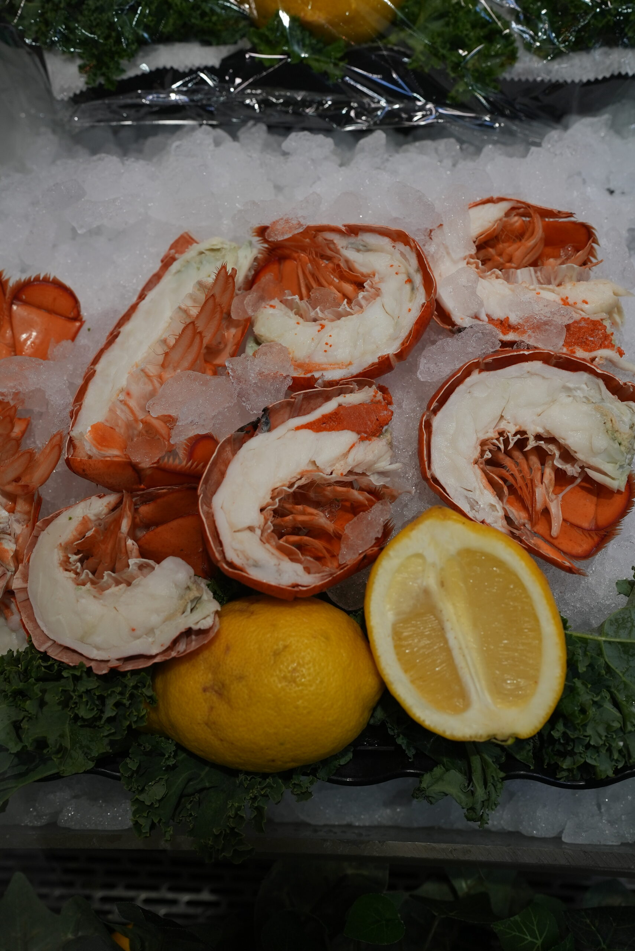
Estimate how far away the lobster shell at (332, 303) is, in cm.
45.5
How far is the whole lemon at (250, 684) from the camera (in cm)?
35.0
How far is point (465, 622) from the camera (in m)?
0.326
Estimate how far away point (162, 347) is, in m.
0.423
